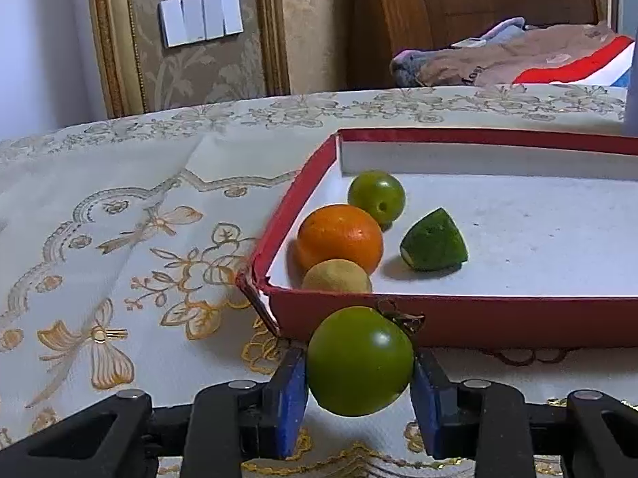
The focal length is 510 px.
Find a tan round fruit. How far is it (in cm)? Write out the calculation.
Pixel: (337, 276)
Edge pixels: (303, 276), (369, 276)
Size in pixels = 369 - 303 = 66 px
Physical size ≈ 2.9 cm
Distance = focal length * physical size / size in pixels = 510 * 2.9 / 66 = 22.4 cm
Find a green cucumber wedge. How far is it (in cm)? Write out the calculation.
Pixel: (435, 241)
Edge pixels: (406, 264), (459, 231)
Size in pixels = sqrt((459 - 406)^2 + (264 - 231)^2) = 62 px
Physical size ≈ 3.2 cm
Distance = focal length * physical size / size in pixels = 510 * 3.2 / 62 = 26.3 cm
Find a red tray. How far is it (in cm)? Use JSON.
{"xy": [568, 320], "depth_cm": 19.3}
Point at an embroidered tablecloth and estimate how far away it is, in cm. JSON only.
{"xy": [24, 263], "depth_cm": 29.1}
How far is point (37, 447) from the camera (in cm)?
7.0
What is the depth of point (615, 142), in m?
0.341
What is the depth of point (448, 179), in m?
0.360
